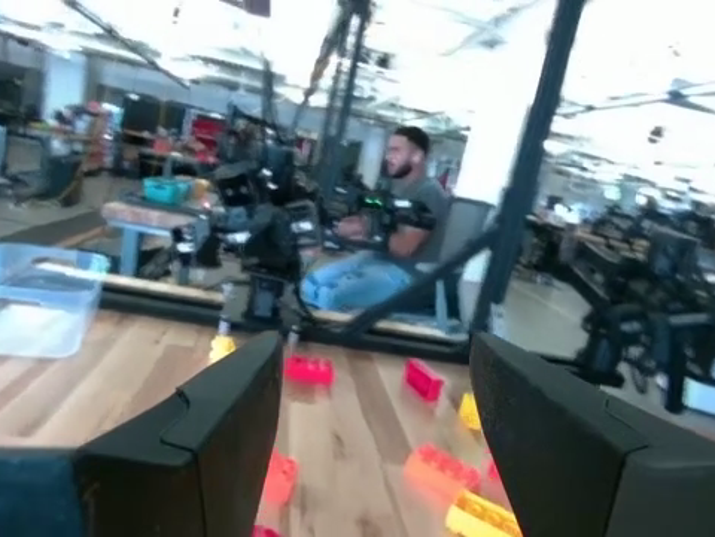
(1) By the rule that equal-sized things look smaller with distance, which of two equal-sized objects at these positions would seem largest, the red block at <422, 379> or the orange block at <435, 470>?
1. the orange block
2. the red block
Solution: 1.
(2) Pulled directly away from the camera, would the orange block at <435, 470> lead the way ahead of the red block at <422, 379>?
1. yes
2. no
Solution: 2.
